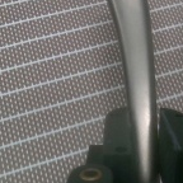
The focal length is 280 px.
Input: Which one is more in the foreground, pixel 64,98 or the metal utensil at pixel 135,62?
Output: the metal utensil at pixel 135,62
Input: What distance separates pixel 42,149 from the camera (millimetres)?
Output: about 129 millimetres
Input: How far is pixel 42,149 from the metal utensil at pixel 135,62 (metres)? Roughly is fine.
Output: about 0.06 metres
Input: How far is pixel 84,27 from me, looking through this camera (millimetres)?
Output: about 150 millimetres
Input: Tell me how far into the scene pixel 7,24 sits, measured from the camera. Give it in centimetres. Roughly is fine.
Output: about 15 centimetres
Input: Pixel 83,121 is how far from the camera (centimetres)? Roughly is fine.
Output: about 13 centimetres
